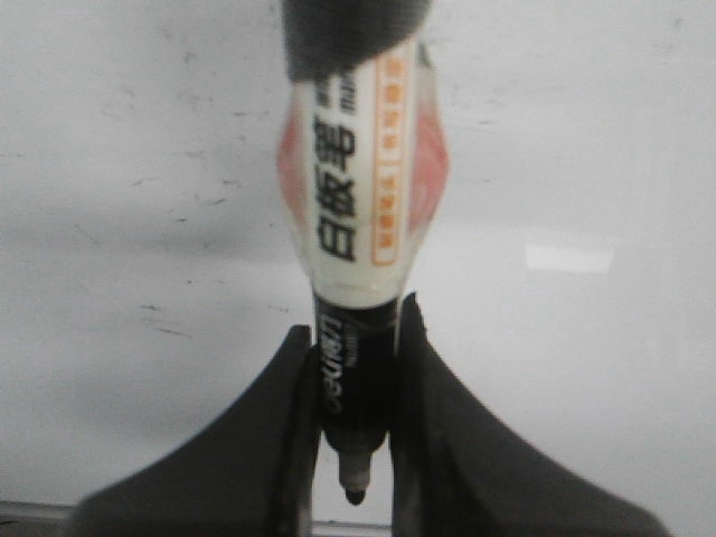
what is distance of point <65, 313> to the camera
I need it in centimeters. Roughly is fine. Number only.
21
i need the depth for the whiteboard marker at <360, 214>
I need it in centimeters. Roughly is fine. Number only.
8
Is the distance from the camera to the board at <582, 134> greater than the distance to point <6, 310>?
No.
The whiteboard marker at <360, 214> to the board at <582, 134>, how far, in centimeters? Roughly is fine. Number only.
10
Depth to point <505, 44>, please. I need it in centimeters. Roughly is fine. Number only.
14
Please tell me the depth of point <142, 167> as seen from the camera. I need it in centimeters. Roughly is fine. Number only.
16
